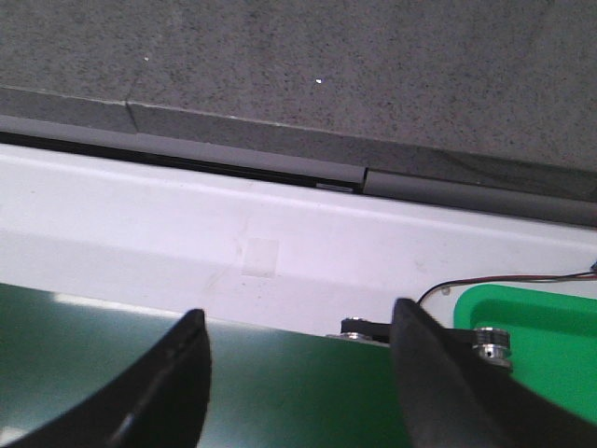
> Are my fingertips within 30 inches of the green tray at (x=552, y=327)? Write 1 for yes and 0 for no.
1
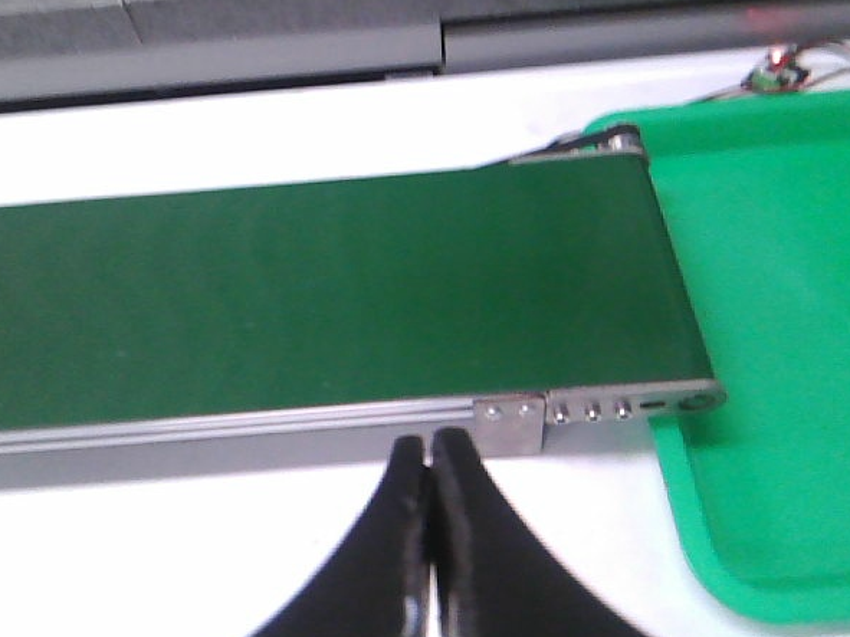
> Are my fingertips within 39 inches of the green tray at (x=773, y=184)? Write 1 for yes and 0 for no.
1
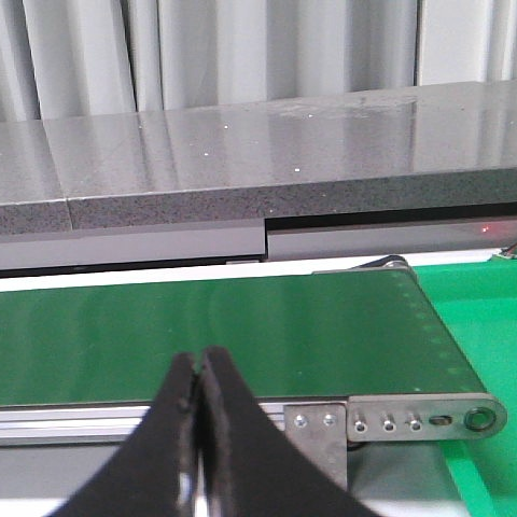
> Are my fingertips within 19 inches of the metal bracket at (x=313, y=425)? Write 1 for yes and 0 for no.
1
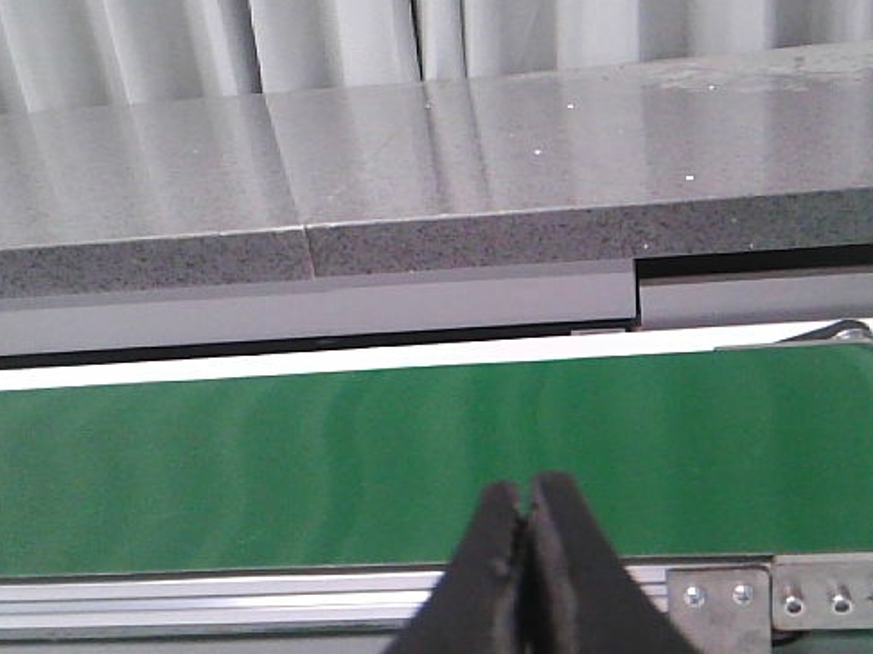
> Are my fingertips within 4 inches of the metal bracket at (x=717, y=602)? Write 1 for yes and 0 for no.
0
